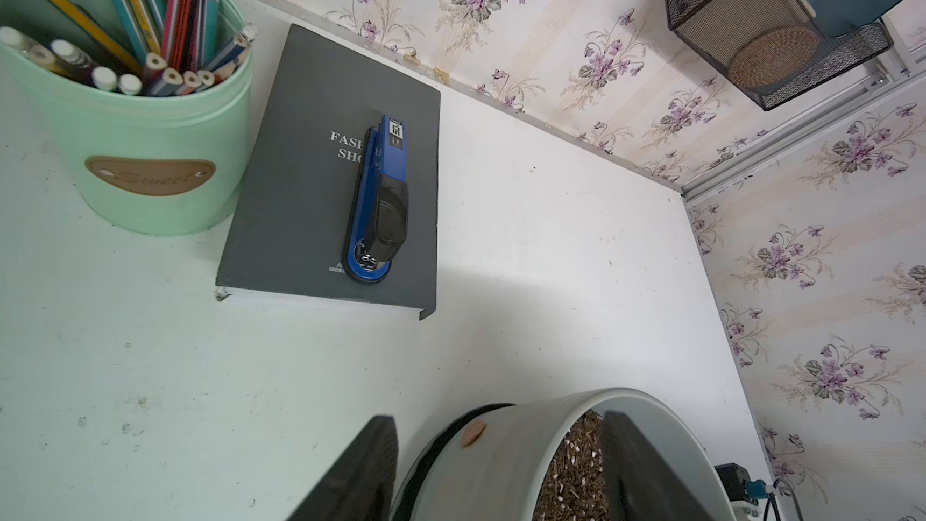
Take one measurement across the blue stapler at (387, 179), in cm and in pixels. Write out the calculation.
Real size ~ 14.7 cm
Edge pixels: (368, 282), (399, 121)
Size in the image = sqrt((399 - 368)**2 + (282 - 121)**2) = 164 px
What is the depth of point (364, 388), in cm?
31.5
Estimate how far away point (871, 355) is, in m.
0.60
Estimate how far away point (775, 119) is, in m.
0.73
